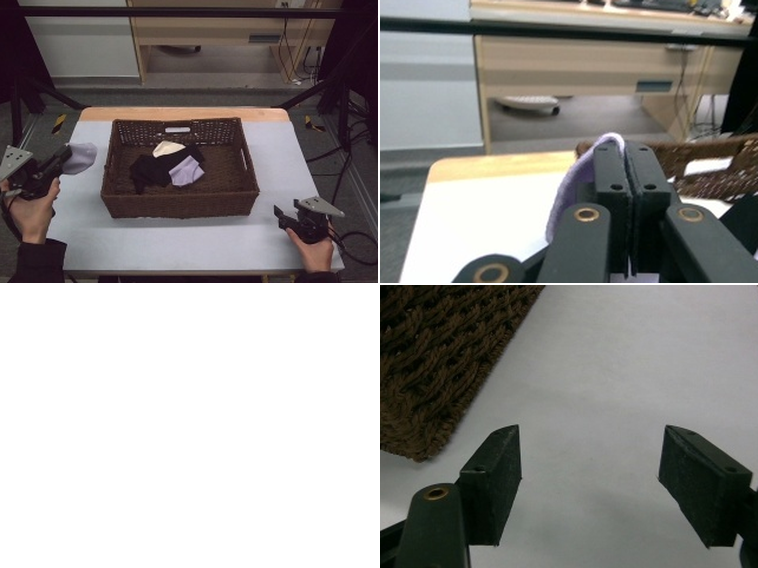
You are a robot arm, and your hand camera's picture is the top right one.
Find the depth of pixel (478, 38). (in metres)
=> 1.304 metres
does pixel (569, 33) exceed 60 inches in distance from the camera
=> Nope
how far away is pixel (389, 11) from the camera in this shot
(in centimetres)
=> 119.8 centimetres
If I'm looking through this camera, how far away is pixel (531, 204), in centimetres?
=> 41.9 centimetres
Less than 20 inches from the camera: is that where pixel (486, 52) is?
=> Nope
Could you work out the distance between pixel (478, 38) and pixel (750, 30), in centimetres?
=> 122.1 centimetres
